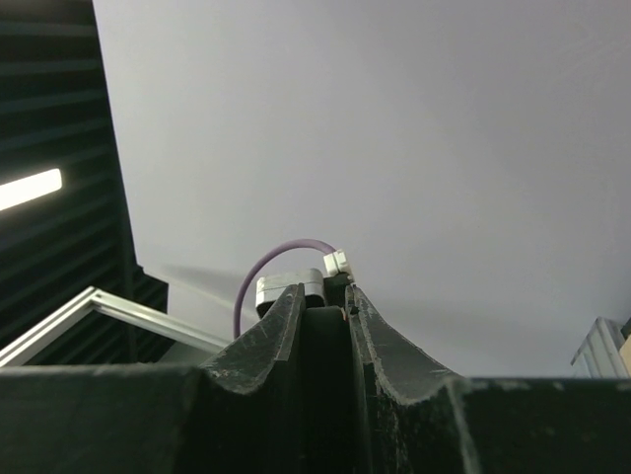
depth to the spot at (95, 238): 2639 mm
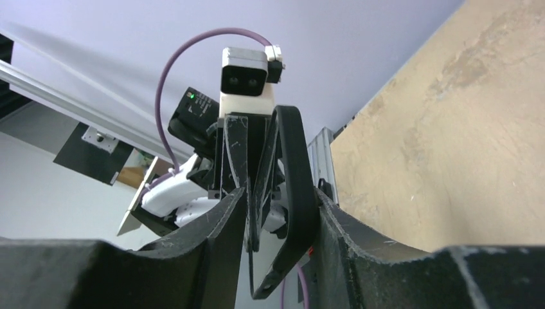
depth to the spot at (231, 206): 118 mm
